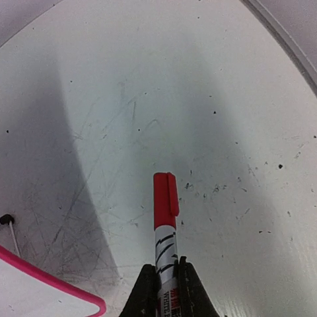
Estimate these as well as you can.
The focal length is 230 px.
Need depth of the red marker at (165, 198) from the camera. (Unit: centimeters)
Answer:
About 12.2 centimeters
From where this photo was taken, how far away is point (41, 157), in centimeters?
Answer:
About 25.6 centimeters
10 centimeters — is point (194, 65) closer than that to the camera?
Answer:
No
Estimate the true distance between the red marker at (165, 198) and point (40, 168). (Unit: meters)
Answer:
About 0.197 meters
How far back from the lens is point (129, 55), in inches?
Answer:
About 10.0 inches
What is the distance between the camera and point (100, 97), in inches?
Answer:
About 9.8 inches
